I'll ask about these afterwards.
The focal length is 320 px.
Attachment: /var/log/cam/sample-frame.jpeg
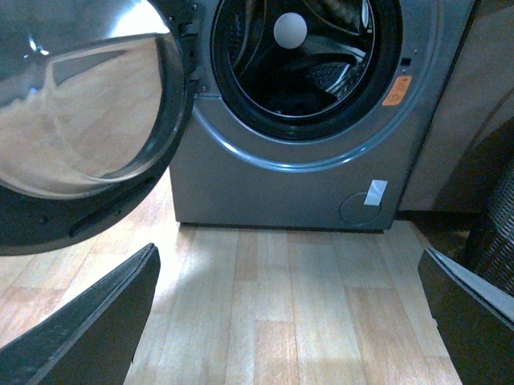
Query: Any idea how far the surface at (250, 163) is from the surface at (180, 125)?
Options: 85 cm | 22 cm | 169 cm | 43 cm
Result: 22 cm
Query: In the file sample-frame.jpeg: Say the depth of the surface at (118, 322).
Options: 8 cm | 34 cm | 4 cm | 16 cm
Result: 8 cm
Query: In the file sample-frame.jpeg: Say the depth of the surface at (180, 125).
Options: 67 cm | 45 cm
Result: 67 cm
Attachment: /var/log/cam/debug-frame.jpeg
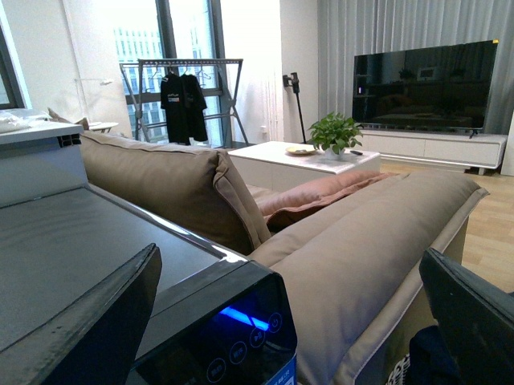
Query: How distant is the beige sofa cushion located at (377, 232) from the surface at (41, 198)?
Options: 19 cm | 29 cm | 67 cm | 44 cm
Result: 67 cm
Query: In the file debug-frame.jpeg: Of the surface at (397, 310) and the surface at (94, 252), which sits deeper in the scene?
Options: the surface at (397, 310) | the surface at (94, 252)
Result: the surface at (397, 310)
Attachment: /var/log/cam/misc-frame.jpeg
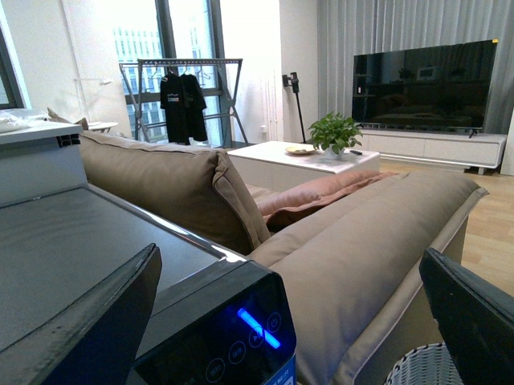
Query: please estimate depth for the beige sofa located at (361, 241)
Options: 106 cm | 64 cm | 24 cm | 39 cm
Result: 64 cm
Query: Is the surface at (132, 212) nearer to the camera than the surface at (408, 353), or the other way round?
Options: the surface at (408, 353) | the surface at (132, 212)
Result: the surface at (132, 212)
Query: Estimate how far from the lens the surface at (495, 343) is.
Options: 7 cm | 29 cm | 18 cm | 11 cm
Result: 7 cm
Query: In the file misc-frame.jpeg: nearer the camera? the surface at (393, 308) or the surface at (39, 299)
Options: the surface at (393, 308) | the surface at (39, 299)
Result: the surface at (39, 299)
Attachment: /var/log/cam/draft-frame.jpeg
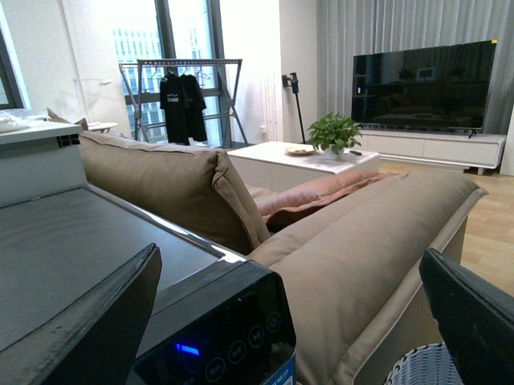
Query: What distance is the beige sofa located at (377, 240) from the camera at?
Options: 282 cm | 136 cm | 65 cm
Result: 65 cm
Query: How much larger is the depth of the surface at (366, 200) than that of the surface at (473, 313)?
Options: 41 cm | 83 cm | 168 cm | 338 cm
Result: 83 cm
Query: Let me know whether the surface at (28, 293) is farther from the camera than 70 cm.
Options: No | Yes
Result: No
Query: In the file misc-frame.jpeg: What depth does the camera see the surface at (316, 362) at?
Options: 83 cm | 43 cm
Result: 43 cm
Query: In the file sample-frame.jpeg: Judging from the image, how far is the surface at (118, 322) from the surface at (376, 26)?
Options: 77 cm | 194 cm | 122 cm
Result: 77 cm
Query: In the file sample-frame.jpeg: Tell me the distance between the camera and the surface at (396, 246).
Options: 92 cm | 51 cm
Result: 92 cm
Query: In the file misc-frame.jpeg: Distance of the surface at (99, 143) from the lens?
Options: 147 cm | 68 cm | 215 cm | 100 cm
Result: 100 cm
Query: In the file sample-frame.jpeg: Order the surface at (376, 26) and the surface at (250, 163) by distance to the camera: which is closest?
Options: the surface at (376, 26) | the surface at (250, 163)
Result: the surface at (376, 26)
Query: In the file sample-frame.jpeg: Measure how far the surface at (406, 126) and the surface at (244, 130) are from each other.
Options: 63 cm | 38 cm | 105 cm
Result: 38 cm
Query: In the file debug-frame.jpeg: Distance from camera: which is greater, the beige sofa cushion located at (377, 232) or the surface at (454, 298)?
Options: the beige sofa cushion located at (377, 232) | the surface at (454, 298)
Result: the beige sofa cushion located at (377, 232)
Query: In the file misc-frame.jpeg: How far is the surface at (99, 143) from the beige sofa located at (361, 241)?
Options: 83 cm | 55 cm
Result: 83 cm
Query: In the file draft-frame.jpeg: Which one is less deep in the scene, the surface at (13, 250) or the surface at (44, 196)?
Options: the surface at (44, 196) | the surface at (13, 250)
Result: the surface at (13, 250)
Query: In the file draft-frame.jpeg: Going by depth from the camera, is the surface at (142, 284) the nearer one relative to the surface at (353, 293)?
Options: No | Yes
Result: Yes
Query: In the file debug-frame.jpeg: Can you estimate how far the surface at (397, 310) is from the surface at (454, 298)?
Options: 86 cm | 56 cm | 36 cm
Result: 56 cm
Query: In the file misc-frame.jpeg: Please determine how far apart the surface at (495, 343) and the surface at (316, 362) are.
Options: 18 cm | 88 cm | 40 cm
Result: 40 cm
